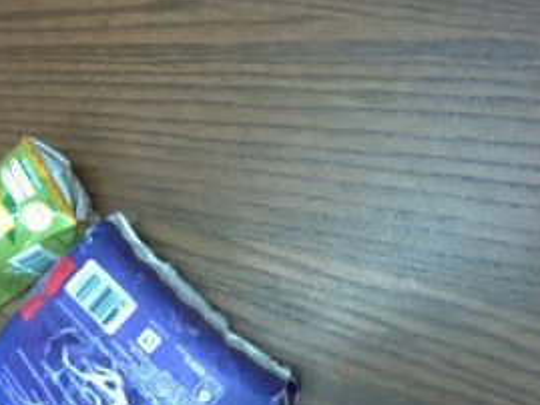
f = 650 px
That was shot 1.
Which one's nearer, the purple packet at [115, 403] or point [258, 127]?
The purple packet at [115, 403].
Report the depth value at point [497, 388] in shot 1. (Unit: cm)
30.8 cm.
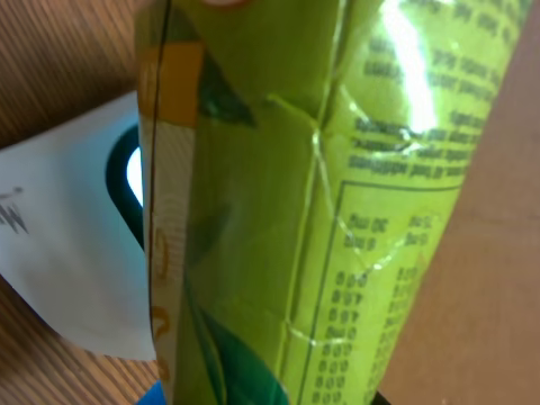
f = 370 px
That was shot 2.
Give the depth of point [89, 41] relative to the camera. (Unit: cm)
16.0 cm.
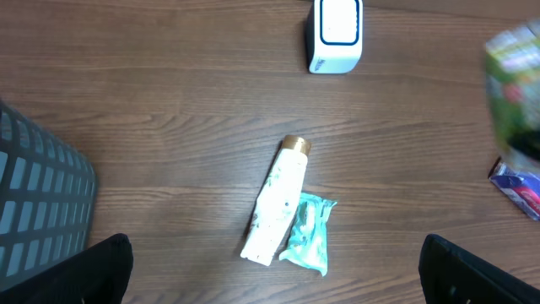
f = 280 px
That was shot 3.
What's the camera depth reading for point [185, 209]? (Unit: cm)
44.4 cm.
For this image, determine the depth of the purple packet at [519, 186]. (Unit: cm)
49.9 cm.
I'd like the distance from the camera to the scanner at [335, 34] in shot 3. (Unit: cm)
47.6 cm.
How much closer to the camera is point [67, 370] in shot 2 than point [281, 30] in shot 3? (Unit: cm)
38.3 cm.
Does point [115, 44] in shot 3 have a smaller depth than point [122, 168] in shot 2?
No.
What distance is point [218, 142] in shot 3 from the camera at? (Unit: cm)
47.5 cm.
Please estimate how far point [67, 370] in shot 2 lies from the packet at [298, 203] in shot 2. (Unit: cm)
15.8 cm.
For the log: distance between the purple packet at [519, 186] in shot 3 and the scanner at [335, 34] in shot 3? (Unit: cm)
43.7 cm.
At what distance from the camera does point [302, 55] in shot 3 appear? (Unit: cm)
53.4 cm.
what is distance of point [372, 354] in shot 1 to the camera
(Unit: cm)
31.9 cm.
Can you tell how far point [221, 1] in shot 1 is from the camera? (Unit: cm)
36.0 cm.
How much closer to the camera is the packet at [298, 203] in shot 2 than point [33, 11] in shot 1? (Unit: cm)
33.1 cm.
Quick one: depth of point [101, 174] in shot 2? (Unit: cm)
10.0 cm.
